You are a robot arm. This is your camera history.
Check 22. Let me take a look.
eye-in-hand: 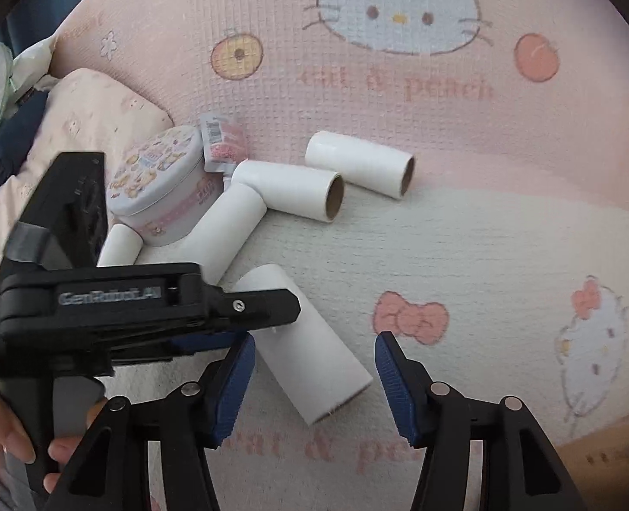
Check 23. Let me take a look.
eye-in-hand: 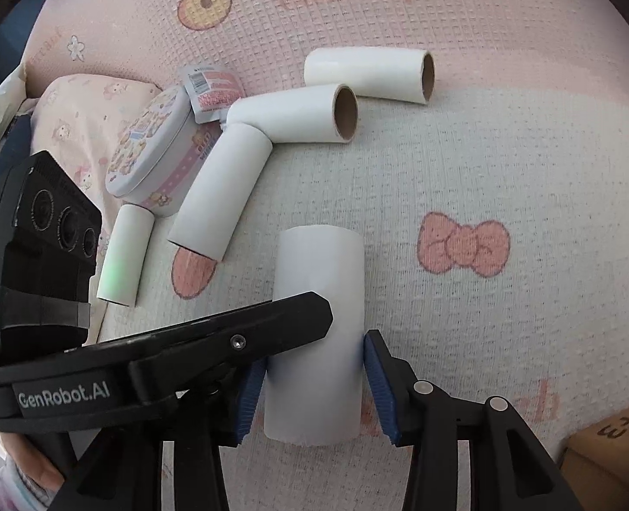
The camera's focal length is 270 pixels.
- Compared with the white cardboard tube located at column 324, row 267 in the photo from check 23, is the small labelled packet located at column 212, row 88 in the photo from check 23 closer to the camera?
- nope
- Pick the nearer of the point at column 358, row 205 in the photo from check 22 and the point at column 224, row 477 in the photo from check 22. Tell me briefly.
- The point at column 224, row 477 in the photo from check 22 is closer.
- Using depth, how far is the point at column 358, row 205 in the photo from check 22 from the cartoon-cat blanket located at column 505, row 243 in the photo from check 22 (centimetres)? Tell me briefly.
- Just about 14.0cm.
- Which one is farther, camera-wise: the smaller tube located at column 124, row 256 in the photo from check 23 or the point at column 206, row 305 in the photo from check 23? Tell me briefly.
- That's the smaller tube located at column 124, row 256 in the photo from check 23.
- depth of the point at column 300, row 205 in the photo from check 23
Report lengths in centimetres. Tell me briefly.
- 17.5cm or so.
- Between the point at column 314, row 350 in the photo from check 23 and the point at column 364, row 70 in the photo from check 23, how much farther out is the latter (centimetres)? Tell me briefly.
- 5.6cm behind.
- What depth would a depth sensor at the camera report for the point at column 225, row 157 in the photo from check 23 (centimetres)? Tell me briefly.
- Looks like 16.9cm.
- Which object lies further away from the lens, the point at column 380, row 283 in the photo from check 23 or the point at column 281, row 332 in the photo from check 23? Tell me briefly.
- The point at column 380, row 283 in the photo from check 23 lies farther out.
